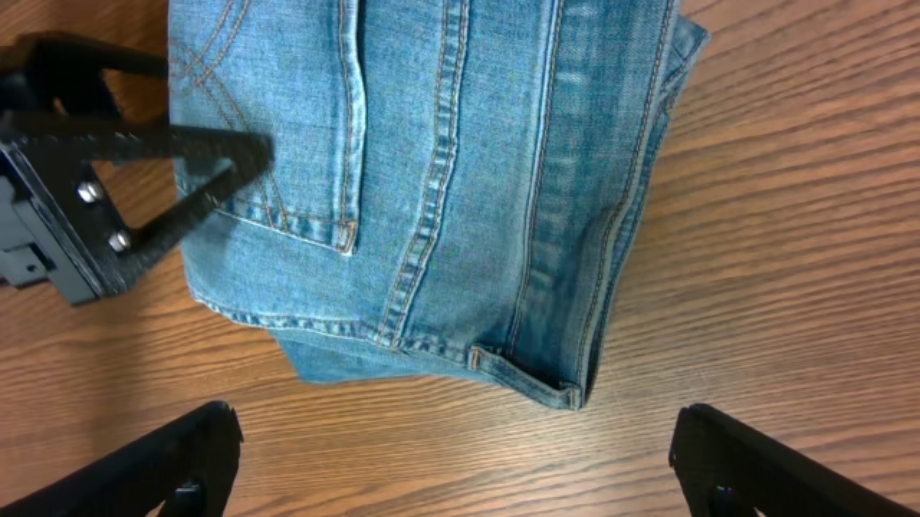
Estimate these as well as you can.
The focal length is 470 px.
Q1. So is the stitched pocket seen at x=266, y=78 left of the fingers, or right of them?
A1. Confirmed: left.

